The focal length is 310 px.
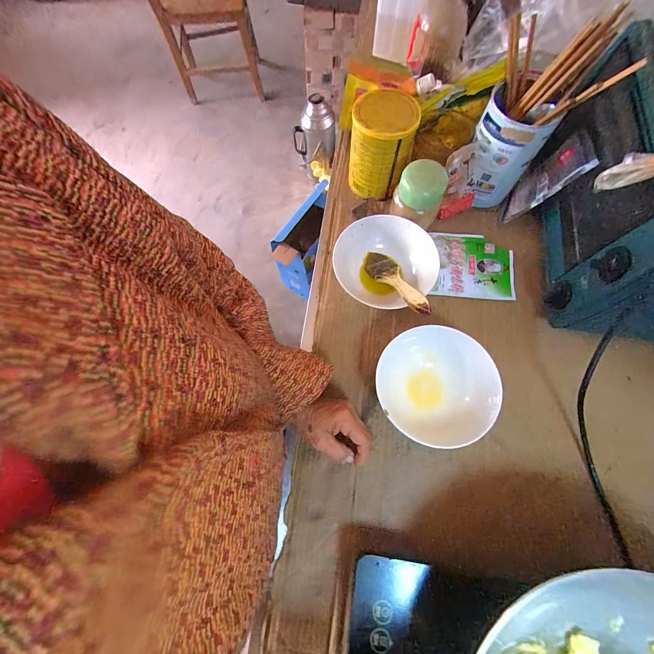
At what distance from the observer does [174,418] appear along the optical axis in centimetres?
16.8

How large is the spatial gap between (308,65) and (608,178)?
1.31m

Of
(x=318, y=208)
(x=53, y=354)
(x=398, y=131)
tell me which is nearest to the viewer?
(x=53, y=354)

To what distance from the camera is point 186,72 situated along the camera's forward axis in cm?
158.8

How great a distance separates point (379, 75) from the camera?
0.47 metres

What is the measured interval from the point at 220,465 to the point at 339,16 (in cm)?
141.7

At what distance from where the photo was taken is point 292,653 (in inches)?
14.18

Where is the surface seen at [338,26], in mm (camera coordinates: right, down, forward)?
(40, -1055, 1076)

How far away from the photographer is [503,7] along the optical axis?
0.43m

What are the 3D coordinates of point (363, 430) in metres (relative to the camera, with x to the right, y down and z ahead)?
(0.046, 0.130, 0.384)

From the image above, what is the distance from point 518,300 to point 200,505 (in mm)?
505

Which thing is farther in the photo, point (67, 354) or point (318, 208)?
point (318, 208)

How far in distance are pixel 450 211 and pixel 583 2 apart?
0.997 feet

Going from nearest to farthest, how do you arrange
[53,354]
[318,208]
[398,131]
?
1. [53,354]
2. [398,131]
3. [318,208]

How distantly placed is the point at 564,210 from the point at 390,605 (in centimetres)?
56.3

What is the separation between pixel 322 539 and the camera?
39.5cm

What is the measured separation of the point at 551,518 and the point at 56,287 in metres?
0.55

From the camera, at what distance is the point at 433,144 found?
0.55 meters

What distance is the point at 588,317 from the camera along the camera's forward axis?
0.42 m

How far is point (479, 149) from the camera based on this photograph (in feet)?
1.51

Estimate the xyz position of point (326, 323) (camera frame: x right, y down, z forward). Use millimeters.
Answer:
(0, -5, 496)

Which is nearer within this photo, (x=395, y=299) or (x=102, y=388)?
(x=102, y=388)

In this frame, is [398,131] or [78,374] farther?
[398,131]
